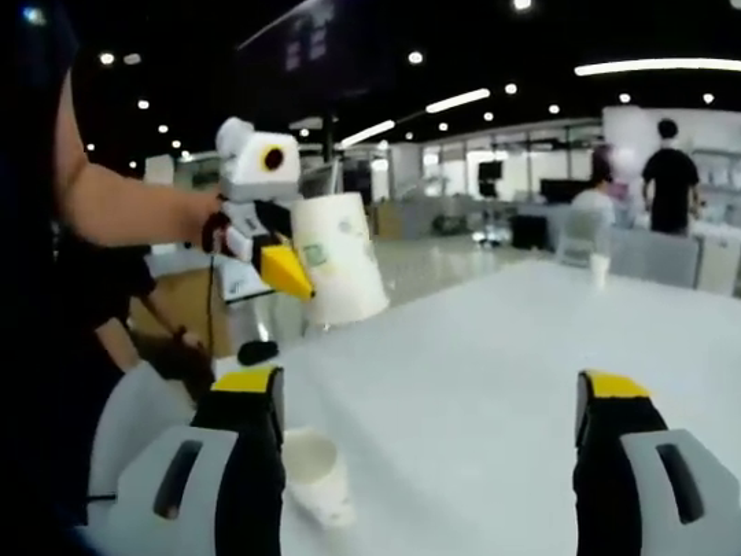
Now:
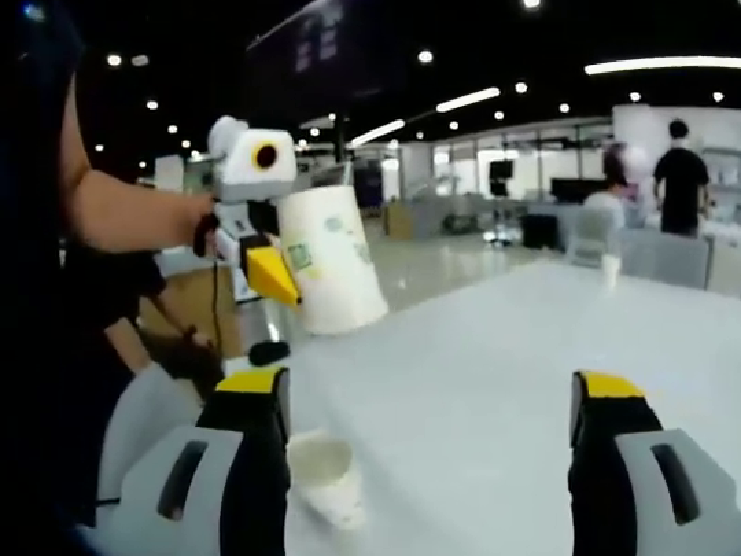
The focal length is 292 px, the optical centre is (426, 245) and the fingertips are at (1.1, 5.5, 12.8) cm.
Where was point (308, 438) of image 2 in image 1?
[294, 436]
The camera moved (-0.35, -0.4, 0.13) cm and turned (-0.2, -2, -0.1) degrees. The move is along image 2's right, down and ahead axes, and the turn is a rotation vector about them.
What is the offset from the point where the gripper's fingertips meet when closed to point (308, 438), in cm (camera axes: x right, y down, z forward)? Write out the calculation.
In image 1: (294, 436)
Lens distortion: too large to triangulate
Estimated depth ≈ 22.2 cm
Right of the camera ≈ -11.7 cm
Down from the camera ≈ 18.9 cm
From the fingertips = (right, down, depth) - fingertips = (-11.7, 18.9, 22.2) - (1.1, 5.5, 12.8) = (-12.8, 13.4, 9.4) cm
Between the fingers? no
